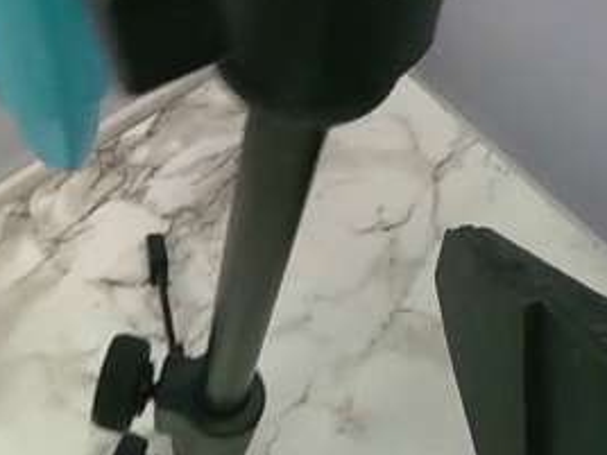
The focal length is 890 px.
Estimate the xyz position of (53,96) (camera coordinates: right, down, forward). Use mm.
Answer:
(-55, -29, 191)

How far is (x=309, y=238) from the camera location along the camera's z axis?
0.395 metres

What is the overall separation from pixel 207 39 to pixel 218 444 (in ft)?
0.471

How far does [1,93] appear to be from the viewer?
0.193 meters

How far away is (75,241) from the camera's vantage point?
0.375m

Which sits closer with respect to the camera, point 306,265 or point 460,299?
point 460,299

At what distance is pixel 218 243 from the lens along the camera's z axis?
0.386 m

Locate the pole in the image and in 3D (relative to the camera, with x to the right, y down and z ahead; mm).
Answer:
(261, 270), at (-6, 6, 135)

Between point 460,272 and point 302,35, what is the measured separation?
7.5cm

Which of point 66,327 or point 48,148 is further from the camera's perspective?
point 66,327

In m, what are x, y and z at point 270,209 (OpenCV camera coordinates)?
(-0.004, -0.003, 0.118)

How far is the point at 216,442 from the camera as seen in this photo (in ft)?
0.638

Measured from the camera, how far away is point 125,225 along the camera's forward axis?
38.3cm

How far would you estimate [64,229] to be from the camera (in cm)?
37.7

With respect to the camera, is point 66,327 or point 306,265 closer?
point 66,327

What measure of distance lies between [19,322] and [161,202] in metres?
0.080

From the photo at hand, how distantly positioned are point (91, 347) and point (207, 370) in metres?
0.190

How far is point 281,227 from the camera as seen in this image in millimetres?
124
